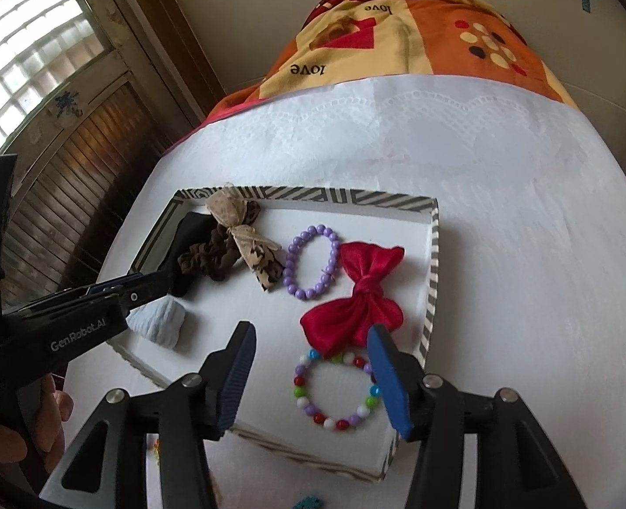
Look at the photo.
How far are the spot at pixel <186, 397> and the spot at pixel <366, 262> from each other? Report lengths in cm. 18.4 cm
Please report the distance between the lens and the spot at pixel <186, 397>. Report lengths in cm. 6.6 cm
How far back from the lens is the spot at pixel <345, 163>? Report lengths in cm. 29.6 cm
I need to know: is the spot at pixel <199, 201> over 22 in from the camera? no
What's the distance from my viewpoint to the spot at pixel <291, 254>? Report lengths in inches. 10.4 in
